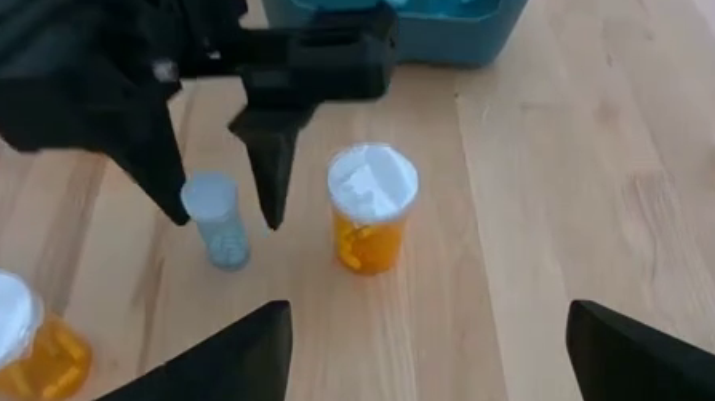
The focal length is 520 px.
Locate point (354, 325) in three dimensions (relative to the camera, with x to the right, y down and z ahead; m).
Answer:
(-0.002, 0.068, 0.280)

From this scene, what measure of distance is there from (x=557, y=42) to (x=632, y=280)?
21.5 centimetres

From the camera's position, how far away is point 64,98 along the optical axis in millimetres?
149

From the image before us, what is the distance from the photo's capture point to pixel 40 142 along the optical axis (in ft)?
0.563

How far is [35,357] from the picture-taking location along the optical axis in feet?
0.721

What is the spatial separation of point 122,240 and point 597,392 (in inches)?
11.12

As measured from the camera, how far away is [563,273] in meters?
0.301

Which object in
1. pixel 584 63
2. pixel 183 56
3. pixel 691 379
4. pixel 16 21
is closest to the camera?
pixel 691 379

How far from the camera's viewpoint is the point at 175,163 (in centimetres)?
26.2

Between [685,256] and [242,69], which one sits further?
[685,256]

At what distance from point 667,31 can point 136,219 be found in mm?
444

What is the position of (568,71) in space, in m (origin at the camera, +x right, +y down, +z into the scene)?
(0.166, -0.101, 0.403)

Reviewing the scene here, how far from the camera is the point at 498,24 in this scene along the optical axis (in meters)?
0.356

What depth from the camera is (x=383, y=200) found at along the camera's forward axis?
0.247 metres

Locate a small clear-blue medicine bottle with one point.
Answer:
[215,219]

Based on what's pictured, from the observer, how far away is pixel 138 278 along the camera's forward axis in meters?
0.292

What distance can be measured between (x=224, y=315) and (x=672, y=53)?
0.404m

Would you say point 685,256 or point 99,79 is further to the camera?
point 685,256
